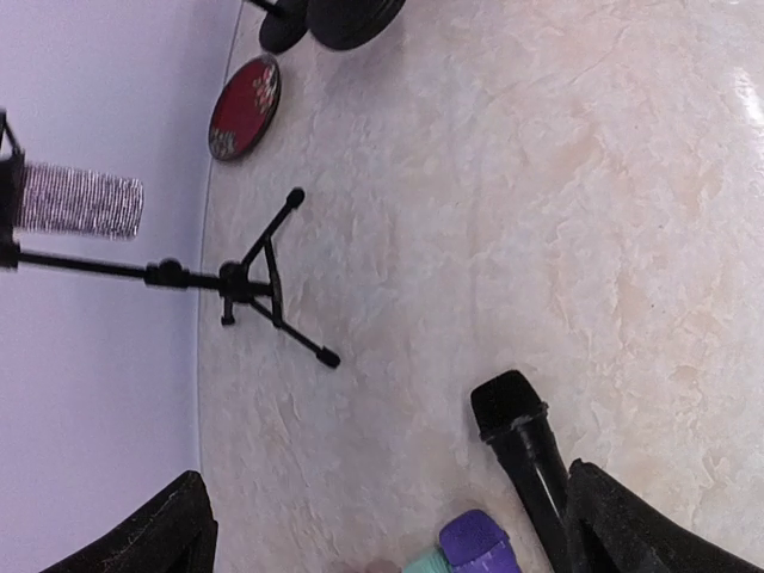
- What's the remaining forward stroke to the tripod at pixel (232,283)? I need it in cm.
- 28.4cm
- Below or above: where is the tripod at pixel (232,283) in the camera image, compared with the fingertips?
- Above
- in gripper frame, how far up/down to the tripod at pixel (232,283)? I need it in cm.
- 7.8cm down
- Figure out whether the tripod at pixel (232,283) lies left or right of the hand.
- Left
